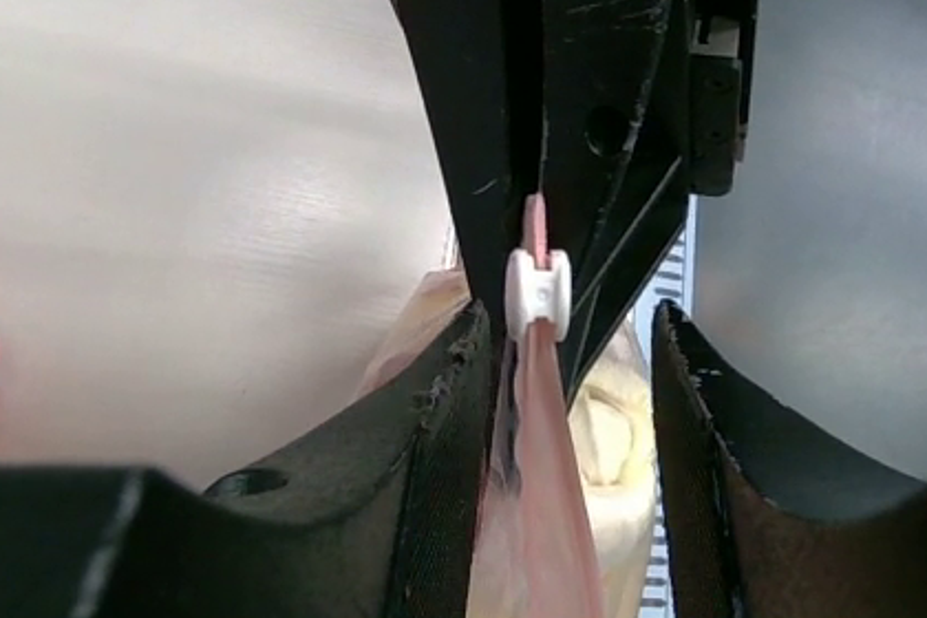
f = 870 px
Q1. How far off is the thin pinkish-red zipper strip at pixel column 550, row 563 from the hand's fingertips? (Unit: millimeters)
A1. Roughly 44 mm.

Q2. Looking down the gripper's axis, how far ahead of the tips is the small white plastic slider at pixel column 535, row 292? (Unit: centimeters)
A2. Roughly 0.8 cm ahead of the tips.

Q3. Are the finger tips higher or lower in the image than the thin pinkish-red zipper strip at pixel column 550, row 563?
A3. The finger tips are higher in the image.

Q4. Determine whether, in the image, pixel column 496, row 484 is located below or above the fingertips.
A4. In the image, pixel column 496, row 484 is below the fingertips.

